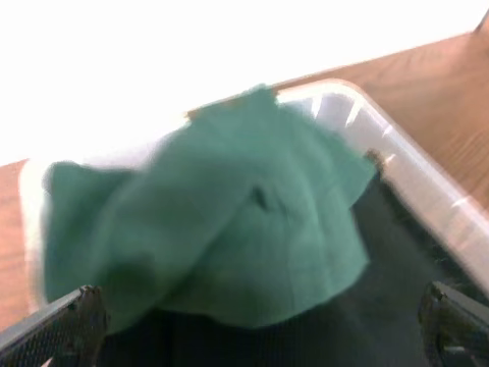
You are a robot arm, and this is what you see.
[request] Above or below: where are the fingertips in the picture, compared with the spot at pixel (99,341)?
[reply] The fingertips appear above the spot at pixel (99,341) in the picture.
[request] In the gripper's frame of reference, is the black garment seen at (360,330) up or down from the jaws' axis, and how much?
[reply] It's 80 millimetres down.
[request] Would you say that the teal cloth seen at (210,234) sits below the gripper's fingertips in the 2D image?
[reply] No.
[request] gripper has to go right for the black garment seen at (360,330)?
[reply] yes
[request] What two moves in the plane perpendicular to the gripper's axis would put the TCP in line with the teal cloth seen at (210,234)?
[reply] The gripper should go 22 millimetres left and 25 millimetres down.
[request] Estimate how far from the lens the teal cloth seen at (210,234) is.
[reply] I'd estimate 169 millimetres.
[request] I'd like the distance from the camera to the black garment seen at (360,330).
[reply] Close to 181 millimetres.
